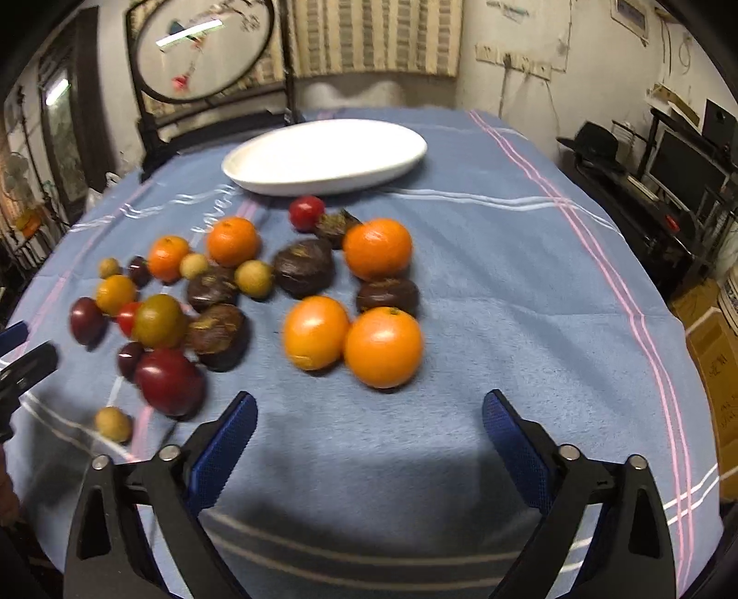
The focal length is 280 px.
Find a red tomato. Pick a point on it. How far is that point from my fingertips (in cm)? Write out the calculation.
Where the fingertips would meet: at (373, 391), depth ≈ 12.9 cm
Red tomato: at (306, 208), depth ≈ 21.8 cm
Forward = object depth - fingertip depth = 21.8 - 12.9 = 8.9 cm
Right of the fingertips ≈ -5.4 cm
Down from the fingertips ≈ -12.2 cm
Total distance = √(forward² + right² + down²) = √(8.9² + (-5.4)² + (-12.2)²) = 16.0 cm
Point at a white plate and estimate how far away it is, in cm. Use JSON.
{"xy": [342, 155], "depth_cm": 34.0}
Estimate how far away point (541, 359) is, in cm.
14.2
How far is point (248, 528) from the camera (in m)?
0.092
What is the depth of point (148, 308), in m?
0.137
